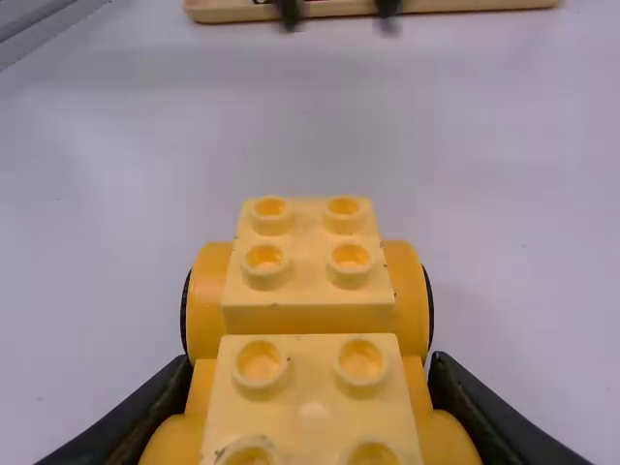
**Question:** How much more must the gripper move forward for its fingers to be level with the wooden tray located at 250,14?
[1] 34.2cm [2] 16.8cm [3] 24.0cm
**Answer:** 1

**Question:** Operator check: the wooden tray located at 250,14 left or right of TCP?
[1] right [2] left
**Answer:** 2

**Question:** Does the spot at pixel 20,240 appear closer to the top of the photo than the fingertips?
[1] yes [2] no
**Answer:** 1

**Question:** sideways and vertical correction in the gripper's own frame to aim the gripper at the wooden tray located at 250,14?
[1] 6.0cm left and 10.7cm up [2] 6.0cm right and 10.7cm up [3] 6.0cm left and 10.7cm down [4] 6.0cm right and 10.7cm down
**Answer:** 1

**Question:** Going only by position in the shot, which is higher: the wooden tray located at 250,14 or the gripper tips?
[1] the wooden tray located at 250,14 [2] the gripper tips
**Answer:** 1

